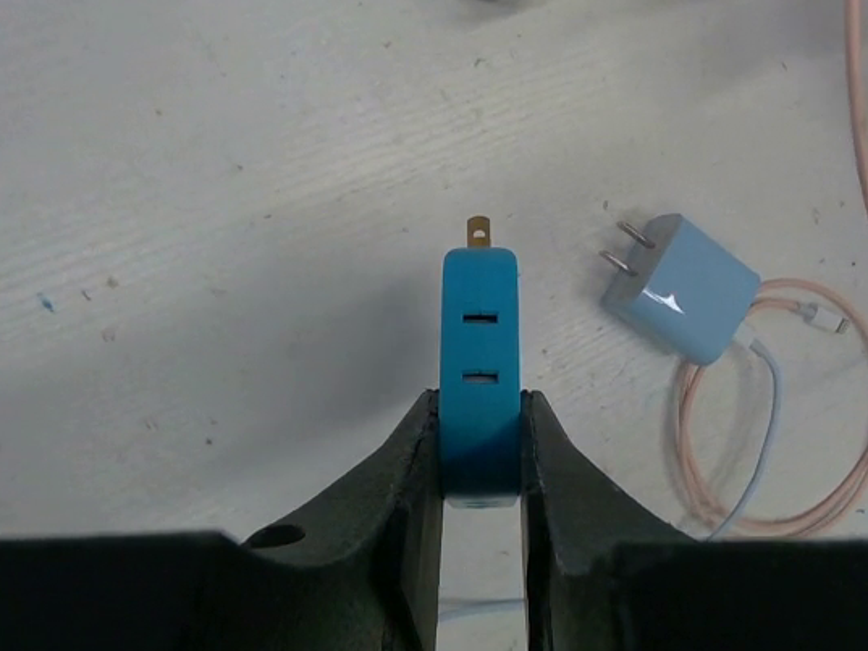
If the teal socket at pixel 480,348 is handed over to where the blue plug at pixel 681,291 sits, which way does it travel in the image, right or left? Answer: right
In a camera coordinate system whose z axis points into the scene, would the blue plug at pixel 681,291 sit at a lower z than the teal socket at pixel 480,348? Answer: no
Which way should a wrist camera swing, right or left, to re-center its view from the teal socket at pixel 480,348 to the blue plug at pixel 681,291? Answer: right
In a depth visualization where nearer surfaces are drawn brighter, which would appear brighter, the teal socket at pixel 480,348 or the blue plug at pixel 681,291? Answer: the teal socket
